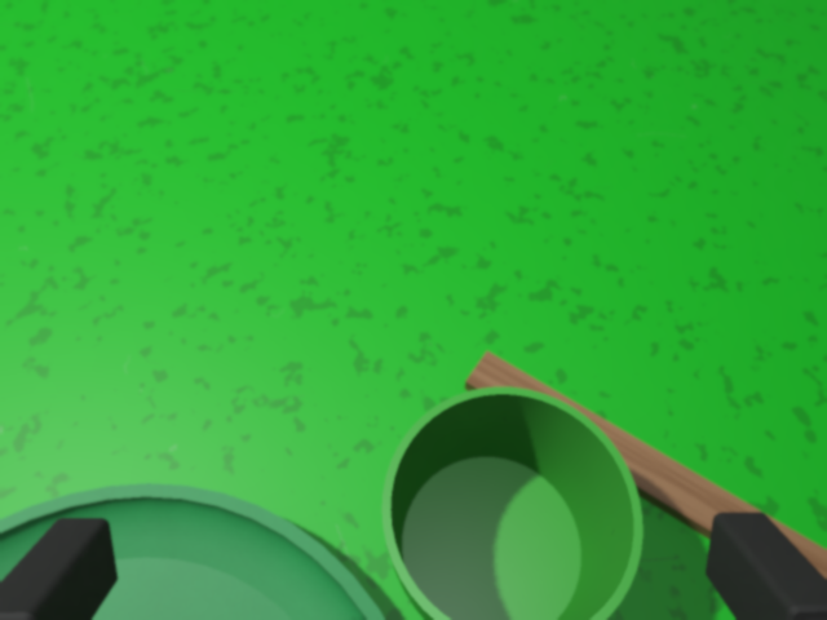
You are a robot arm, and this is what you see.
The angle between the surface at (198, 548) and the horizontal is 16 degrees.
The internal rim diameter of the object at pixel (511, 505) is 44 mm.
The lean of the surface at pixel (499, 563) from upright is 90 degrees.
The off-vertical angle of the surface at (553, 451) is 3 degrees.
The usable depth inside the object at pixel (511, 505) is 36 mm.
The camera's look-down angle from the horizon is 59 degrees.
